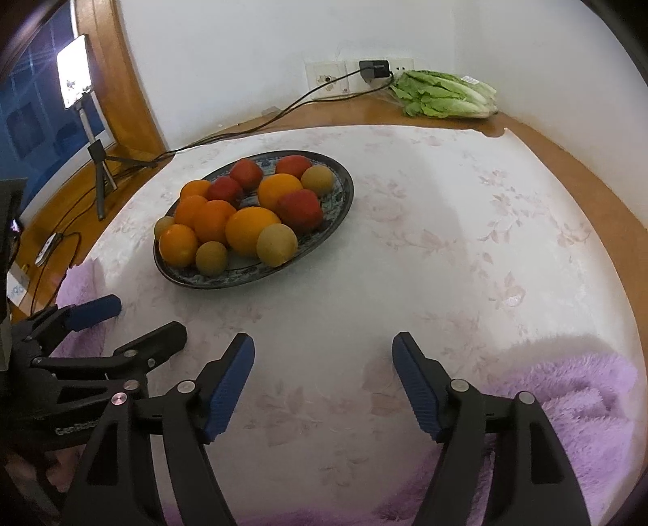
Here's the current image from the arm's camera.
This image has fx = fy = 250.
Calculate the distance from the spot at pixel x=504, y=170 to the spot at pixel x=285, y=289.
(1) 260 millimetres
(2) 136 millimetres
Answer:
1
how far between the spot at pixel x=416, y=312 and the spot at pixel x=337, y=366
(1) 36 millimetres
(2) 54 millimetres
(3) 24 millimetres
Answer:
2
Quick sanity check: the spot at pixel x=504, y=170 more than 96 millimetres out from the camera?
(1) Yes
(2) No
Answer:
1
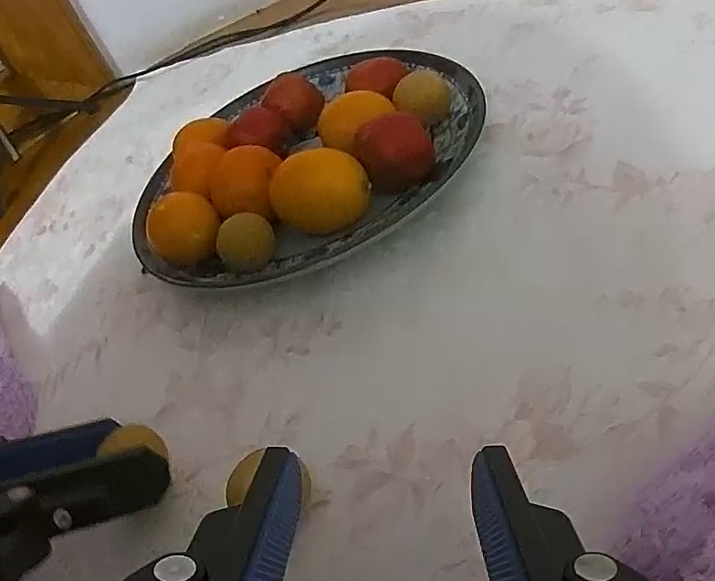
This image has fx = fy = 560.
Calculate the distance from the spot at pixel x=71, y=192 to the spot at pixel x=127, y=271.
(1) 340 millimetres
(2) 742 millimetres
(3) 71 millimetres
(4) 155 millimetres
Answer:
4
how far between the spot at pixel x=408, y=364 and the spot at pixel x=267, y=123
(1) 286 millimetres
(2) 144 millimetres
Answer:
2
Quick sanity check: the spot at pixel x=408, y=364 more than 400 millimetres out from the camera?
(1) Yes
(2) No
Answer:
2
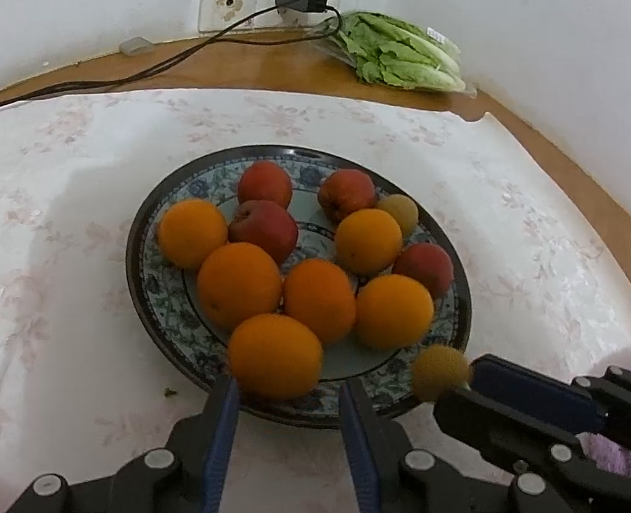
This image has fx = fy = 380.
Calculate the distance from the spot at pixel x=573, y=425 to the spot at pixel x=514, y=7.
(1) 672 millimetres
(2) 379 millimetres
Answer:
1
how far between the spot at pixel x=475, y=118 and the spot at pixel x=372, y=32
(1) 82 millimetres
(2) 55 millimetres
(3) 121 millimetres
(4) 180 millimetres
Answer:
4
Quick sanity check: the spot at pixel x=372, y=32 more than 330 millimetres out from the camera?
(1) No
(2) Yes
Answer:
2
